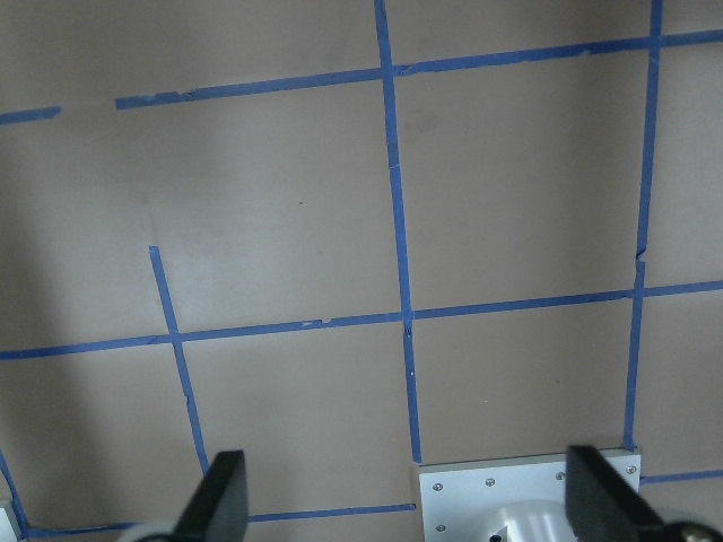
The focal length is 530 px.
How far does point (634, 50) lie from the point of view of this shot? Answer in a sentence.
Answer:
Point (634, 50) has a depth from the camera of 18.1 in.
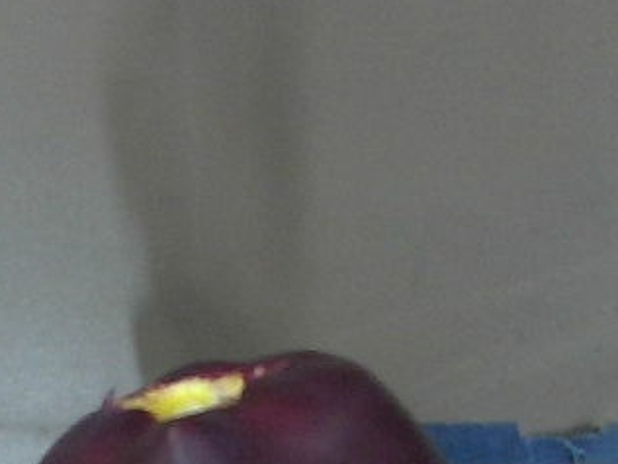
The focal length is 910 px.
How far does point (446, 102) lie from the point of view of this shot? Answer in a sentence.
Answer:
Point (446, 102) has a depth from the camera of 6.3 in.
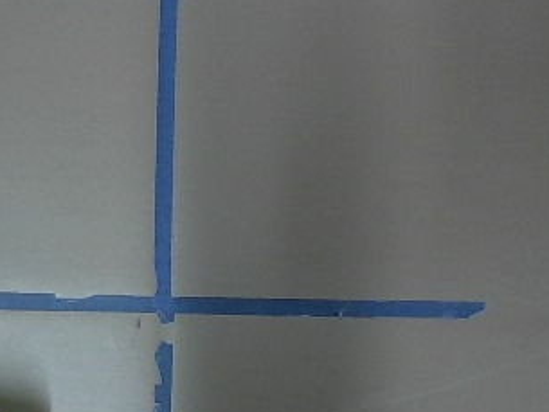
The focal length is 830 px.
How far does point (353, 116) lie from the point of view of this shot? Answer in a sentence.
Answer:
Point (353, 116) has a depth from the camera of 19.3 in.
